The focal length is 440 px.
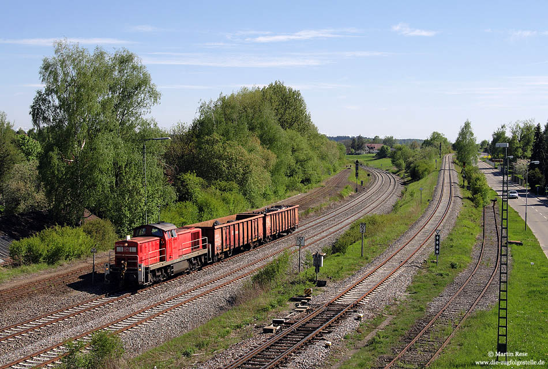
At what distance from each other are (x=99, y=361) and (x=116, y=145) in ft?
82.3

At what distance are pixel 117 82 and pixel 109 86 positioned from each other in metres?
1.11

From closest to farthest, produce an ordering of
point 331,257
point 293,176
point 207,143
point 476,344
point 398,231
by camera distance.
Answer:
1. point 476,344
2. point 331,257
3. point 398,231
4. point 207,143
5. point 293,176

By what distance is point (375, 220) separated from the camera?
45906 millimetres

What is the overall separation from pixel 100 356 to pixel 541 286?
24.6 metres

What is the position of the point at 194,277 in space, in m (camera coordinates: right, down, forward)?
(-4.86, 5.73, 26.94)

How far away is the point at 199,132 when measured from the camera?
5962 centimetres

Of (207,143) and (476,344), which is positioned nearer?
(476,344)

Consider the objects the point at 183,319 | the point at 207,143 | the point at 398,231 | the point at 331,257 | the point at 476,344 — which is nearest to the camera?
the point at 476,344

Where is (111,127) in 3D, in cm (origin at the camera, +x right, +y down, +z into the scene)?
(-1346, -472, 3628)

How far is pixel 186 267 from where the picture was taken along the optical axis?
27125 mm

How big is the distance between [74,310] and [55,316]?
0.97 meters

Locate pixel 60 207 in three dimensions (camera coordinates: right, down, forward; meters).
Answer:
(-16.87, 1.83, 34.78)

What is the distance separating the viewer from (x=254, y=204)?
55531 mm

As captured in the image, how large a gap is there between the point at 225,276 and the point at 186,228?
4348 millimetres

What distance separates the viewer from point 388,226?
45031mm

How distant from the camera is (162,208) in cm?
4066

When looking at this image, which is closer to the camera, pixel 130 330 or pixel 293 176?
pixel 130 330

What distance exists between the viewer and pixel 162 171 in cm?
3906

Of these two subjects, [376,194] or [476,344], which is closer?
[476,344]

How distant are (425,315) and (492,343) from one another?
411 centimetres

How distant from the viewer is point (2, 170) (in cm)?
6381

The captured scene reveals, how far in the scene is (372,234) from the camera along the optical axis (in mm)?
41906
